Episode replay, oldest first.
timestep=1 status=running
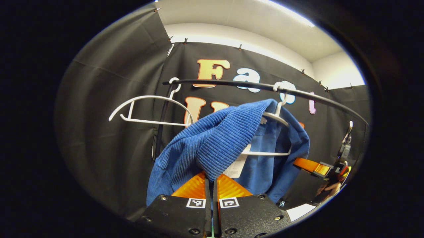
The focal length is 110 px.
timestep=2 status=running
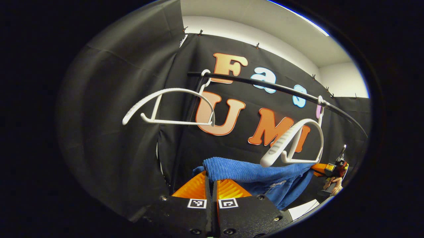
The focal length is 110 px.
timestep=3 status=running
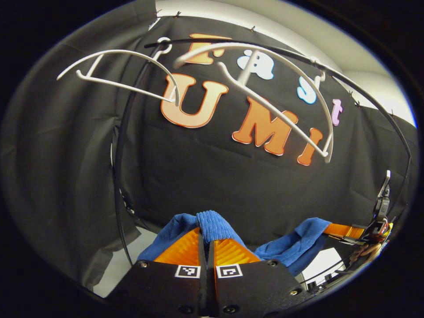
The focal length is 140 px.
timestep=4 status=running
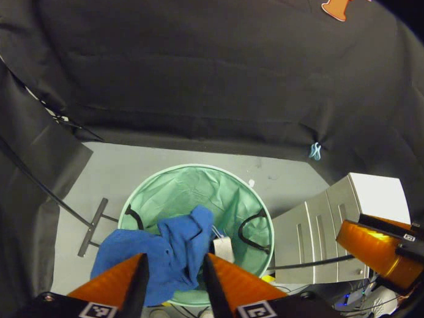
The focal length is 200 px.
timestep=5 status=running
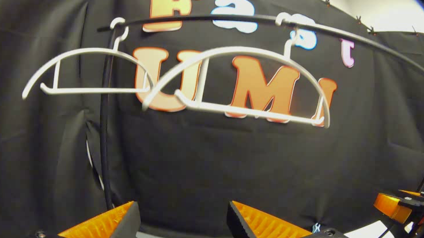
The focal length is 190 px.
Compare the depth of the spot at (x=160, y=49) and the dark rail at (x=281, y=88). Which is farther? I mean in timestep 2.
The spot at (x=160, y=49).
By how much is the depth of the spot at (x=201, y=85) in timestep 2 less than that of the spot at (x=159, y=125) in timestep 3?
39 cm.
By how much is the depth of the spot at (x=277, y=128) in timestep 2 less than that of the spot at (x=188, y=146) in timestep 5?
15 cm.
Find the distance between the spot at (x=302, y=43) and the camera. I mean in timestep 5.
79 cm.
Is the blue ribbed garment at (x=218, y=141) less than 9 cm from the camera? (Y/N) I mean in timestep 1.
N.
